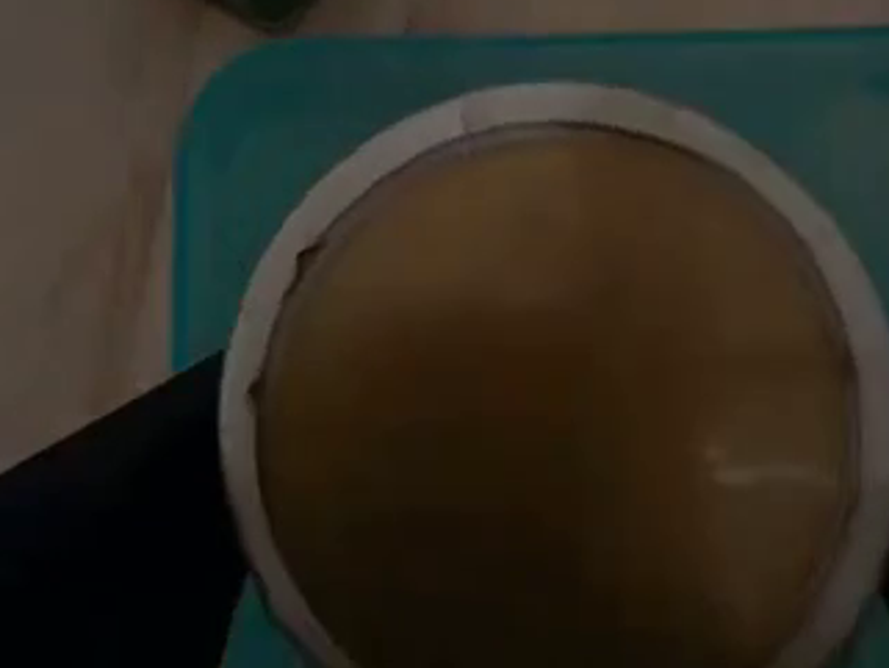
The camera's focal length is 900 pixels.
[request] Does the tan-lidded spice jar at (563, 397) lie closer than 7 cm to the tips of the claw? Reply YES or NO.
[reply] YES
